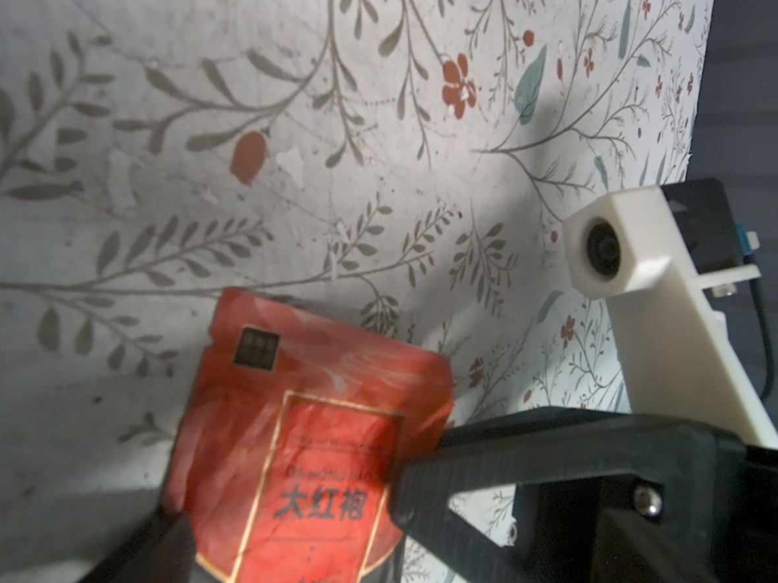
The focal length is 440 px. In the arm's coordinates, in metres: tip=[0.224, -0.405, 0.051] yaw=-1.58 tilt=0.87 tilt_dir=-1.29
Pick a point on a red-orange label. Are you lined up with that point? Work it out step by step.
Red-orange label: at (321, 489)
Going straight down, the gripper lands at: (294, 468)
Gap right in the picture: about 0.007 m
Gap up in the picture: about -0.009 m
Picture right, in the arm's axes = (cos(yaw), sin(yaw)) = (cos(-1.58), sin(-1.58)) = (-0.009, -1.000)
Picture up, in the arm's axes = (-sin(yaw), cos(yaw)) = (1.000, -0.009)
Move = gap right * picture right + gap up * picture up = 0.007 * (-0.009, -1.000) + (-0.009) * (1.000, -0.009) = (-0.009, -0.007) m
Goal = tip + move = (0.224, -0.405) + (-0.009, -0.007) = (0.215, -0.412) m
Length of the move = sqrt((-0.009)^2 + (-0.007)^2) = 0.011 m
Lined up (within 0.02 m)? 0.011 < 0.02, so yes
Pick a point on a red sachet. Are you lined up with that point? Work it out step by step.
Red sachet: at (317, 402)
Going straight down, the gripper lands at: (294, 468)
Gap right in the picture: about 0.008 m
Gap up in the picture: about 0.015 m
Picture right, in the arm's axes = (cos(yaw), sin(yaw)) = (cos(-1.58), sin(-1.58)) = (-0.009, -1.000)
Picture up, in the arm's axes = (-sin(yaw), cos(yaw)) = (1.000, -0.009)
Move = gap right * picture right + gap up * picture up = 0.008 * (-0.009, -1.000) + 0.015 * (1.000, -0.009) = (0.015, -0.008) m
Goal = tip + move = (0.224, -0.405) + (0.015, -0.008) = (0.239, -0.413) m
Length of the move = sqrt(0.015^2 + (-0.008)^2) = 0.017 m
Lined up (within 0.02 m)? 0.017 < 0.02, so yes
